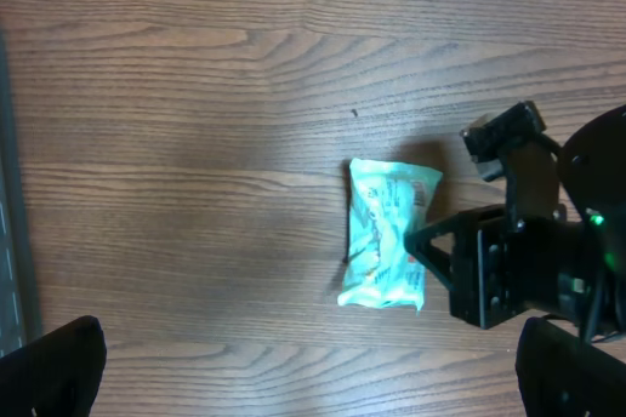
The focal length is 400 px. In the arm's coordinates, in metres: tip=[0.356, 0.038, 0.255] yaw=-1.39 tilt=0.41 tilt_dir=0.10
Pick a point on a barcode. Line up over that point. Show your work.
Barcode: pixel (417, 186)
Spot straight below the gripper: (293, 222)
Error right in the image ≈ 0.105 m
Error up in the image ≈ 0.035 m
Image right, in the arm's axes = (cos(yaw), sin(yaw)) = (cos(-1.39), sin(-1.39)) = (0.180, -0.984)
Image up, in the arm's axes = (-sin(yaw), cos(yaw)) = (0.984, 0.180)
Move = error right × image right + error up × image up = 0.105 × (0.180, -0.984) + 0.035 × (0.984, 0.180) = (0.053, -0.097) m
Goal = tip + move = (0.356, 0.038) + (0.053, -0.097) = (0.409, -0.059) m
Length of the move = √(0.053² + (-0.097)²) = 0.111 m
Already lined up (within 0.02 m)? 0.111 ≥ 0.02, so no
